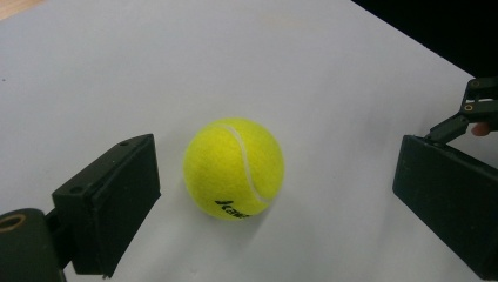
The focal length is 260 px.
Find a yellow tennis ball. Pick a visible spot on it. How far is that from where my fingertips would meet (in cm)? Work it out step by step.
Where the fingertips would meet: at (271, 145), depth ~ 11.2 cm
Yellow tennis ball: at (234, 169), depth ~ 14.1 cm
Ahead = object depth - fingertip depth = 14.1 - 11.2 = 2.9 cm
Right of the fingertips ~ -1.8 cm
Down from the fingertips ~ 1.4 cm
Total distance = sqrt(ahead**2 + right**2 + down**2) = sqrt(2.9**2 + (-1.8)**2 + 1.4**2) = 3.7 cm
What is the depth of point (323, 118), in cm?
25.6
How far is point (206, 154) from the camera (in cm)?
14.5
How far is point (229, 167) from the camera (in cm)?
14.1
